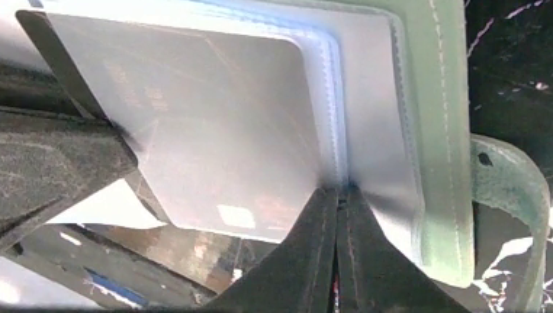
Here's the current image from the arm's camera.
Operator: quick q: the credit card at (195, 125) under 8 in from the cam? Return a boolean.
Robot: True
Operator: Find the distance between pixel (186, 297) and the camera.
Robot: Looks like 12.9 in.
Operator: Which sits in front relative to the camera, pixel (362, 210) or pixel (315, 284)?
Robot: Pixel (315, 284) is the nearer one.
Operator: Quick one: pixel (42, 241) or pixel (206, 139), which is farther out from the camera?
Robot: Pixel (42, 241) is deeper.
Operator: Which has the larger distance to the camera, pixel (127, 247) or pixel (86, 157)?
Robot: Pixel (127, 247) is the farther one.
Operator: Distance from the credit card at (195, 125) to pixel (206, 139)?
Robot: Somewhere around 0.2 in.
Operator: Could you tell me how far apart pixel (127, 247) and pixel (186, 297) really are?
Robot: Estimated: 2.1 in.
